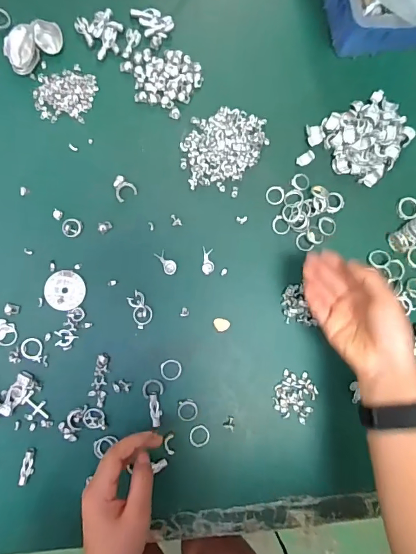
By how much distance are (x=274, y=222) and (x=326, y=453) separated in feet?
0.860

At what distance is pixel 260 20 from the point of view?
0.492m

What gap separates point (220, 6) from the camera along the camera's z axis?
0.488 meters

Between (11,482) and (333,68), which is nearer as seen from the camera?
(11,482)

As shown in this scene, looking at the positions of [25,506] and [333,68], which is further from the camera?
[333,68]

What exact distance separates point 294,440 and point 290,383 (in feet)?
0.202

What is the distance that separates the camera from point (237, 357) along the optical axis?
0.453m

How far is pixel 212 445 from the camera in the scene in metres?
0.436

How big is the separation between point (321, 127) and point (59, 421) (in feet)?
1.438

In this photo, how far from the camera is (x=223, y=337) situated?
454 mm

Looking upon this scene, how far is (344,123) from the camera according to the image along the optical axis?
1.558 ft

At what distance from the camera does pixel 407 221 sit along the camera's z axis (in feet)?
1.564

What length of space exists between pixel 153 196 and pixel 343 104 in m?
0.250

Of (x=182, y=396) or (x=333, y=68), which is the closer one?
(x=182, y=396)

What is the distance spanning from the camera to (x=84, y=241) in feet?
1.469

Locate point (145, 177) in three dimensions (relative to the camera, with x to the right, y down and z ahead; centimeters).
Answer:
(-7.0, -11.2, 45.8)

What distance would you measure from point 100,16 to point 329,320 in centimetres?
41.9

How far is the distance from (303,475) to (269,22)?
525 millimetres

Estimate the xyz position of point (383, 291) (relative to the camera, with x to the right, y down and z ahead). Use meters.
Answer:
(0.152, 0.013, 0.356)

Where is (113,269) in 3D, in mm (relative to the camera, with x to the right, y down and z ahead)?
(-104, -8, 447)

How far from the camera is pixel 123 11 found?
0.474m
